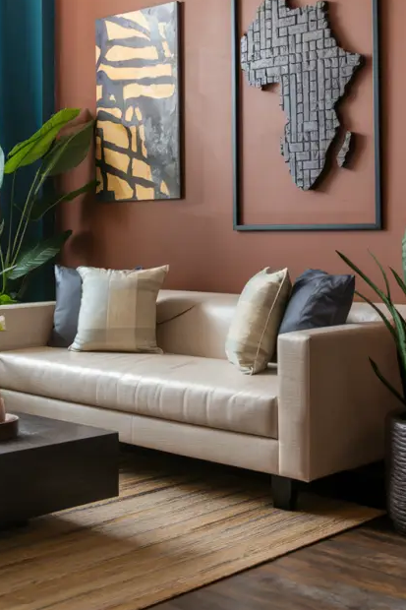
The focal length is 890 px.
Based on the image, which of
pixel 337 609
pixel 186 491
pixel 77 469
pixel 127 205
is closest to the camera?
pixel 337 609

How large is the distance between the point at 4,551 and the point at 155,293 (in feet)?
5.35

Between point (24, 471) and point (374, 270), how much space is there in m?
1.78

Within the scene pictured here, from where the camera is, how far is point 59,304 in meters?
4.18

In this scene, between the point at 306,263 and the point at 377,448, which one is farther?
the point at 306,263

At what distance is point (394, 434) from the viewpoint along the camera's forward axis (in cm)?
279

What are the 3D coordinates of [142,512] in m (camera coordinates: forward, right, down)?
(2.99, -0.20, 0.68)

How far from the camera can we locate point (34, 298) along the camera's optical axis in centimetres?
522

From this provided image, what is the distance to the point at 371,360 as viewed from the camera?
300 cm

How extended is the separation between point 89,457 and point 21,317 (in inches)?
59.7

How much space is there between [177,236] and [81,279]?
60 cm

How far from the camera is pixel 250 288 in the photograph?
3484mm

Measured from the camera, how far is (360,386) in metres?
3.06

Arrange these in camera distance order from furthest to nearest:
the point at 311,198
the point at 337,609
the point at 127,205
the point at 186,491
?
the point at 127,205
the point at 311,198
the point at 186,491
the point at 337,609

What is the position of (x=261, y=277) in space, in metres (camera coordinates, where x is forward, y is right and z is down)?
(3.48, 0.23, -0.11)

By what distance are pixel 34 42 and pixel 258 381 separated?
291cm

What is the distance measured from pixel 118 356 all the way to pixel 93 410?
0.99ft

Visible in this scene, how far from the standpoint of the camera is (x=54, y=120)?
4.56 m

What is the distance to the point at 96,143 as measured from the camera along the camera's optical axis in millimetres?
4874

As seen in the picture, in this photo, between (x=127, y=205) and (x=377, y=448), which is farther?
(x=127, y=205)

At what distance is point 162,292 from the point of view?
13.9ft

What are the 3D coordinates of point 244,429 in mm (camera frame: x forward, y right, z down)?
(3016, 137, 413)

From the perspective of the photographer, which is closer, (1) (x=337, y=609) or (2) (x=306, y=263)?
(1) (x=337, y=609)
